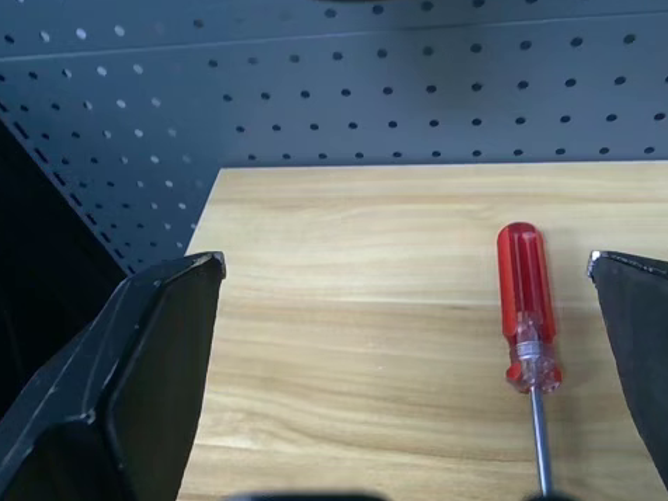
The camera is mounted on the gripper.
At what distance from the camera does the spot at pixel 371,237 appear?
12.5in
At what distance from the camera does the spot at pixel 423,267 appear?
11.7in
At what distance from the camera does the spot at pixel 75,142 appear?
16.0in
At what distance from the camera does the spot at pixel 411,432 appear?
9.6in
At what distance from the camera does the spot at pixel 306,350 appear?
11.2in
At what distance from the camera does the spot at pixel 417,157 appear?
13.5in
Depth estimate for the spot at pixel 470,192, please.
12.6in
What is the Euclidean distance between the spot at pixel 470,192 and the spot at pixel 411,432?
5.7in
